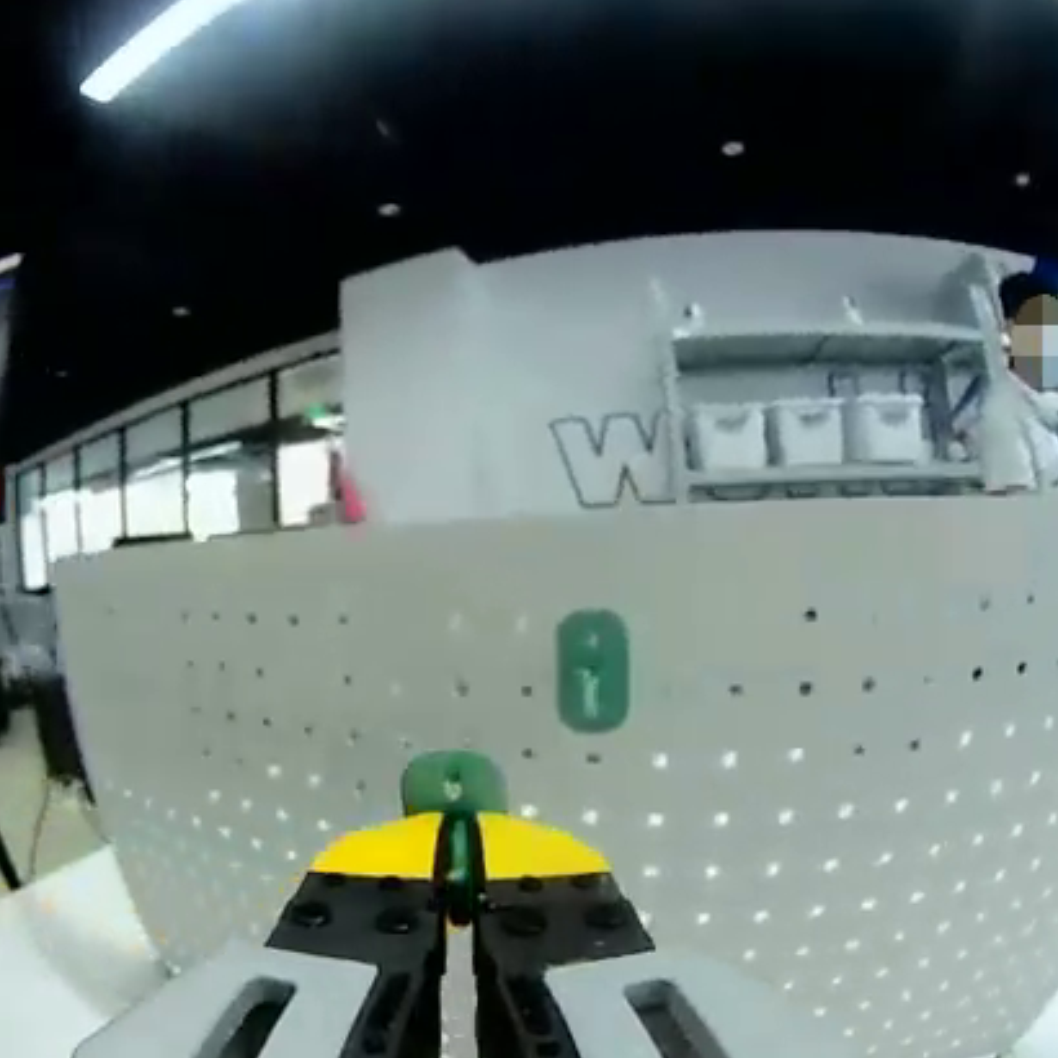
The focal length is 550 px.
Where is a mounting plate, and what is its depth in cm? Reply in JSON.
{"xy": [592, 674], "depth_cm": 18.7}
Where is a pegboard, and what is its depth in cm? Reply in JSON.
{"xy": [863, 772], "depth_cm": 15.1}
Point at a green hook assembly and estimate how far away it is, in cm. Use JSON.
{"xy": [452, 788], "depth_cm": 12.0}
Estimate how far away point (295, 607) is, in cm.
23.2
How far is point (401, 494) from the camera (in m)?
2.825
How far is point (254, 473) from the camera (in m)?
4.003
